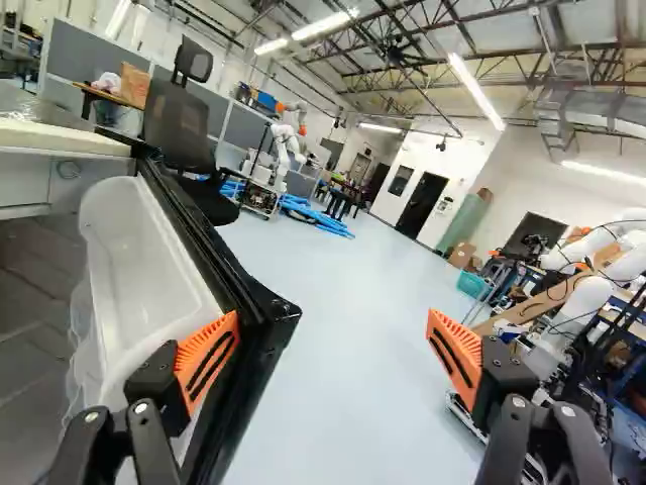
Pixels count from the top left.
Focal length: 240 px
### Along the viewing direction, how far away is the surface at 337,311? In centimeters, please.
185 centimetres

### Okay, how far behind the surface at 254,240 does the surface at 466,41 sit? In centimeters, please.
201 centimetres

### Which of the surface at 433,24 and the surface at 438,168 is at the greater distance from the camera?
The surface at 438,168

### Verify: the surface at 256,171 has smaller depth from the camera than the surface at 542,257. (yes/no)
No

